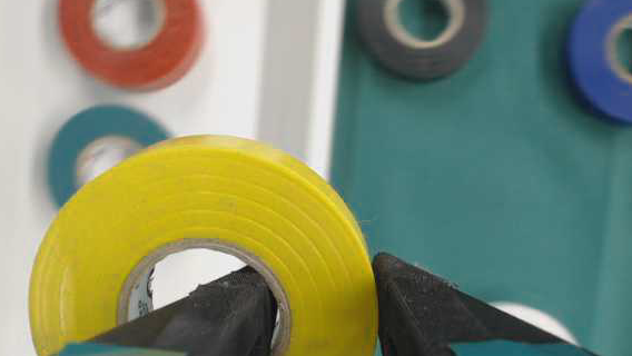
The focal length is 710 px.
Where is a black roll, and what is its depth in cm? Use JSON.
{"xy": [413, 58], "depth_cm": 37.2}
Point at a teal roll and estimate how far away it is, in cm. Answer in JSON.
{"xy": [97, 122], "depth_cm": 36.9}
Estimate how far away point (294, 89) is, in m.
0.38
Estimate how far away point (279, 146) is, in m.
0.39
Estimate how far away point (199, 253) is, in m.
0.39
